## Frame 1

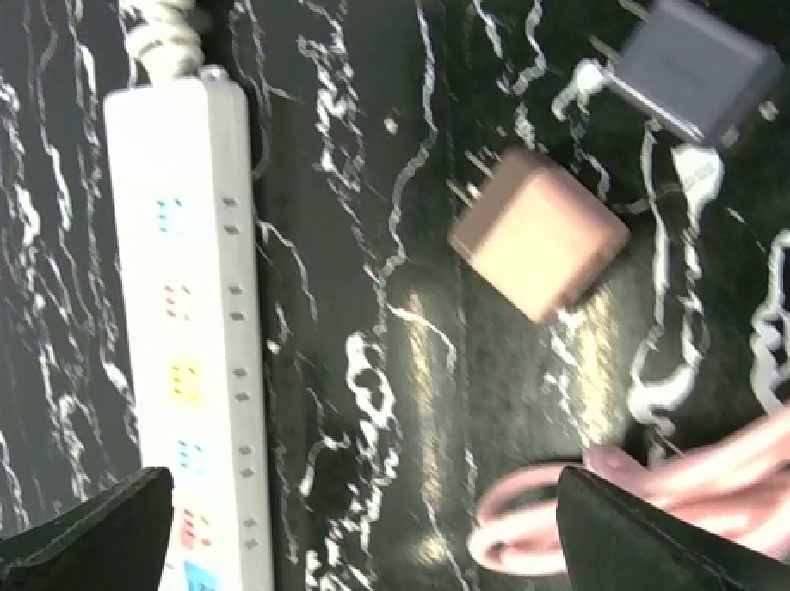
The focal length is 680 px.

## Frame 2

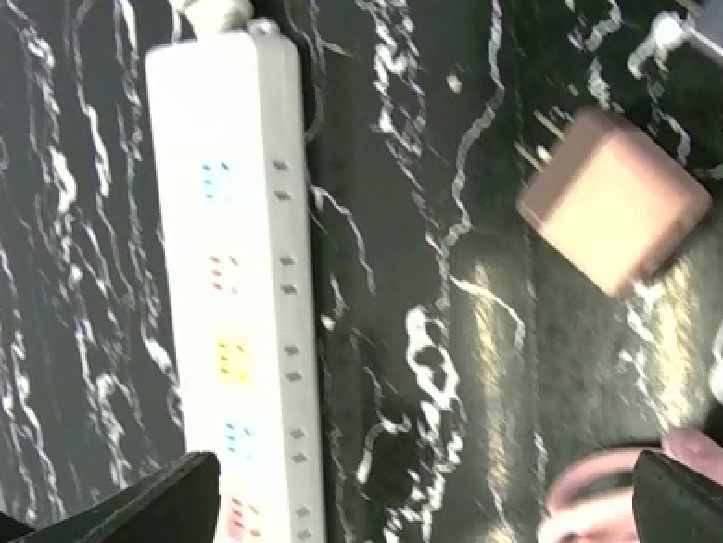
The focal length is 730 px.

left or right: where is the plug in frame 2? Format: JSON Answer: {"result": "right"}
